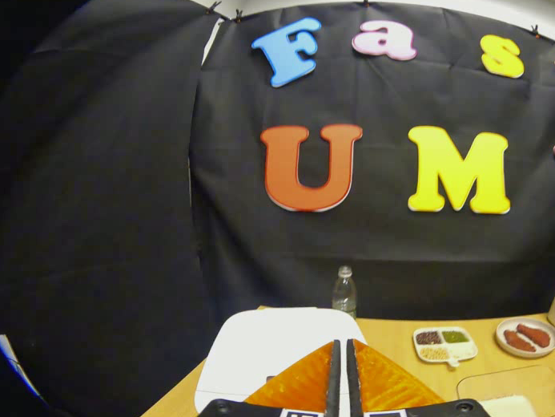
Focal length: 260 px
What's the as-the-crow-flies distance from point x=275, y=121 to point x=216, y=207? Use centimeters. ~36.3 cm
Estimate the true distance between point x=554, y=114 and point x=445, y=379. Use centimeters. ~98.0 cm
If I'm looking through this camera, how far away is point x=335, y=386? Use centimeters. ~8.1 cm
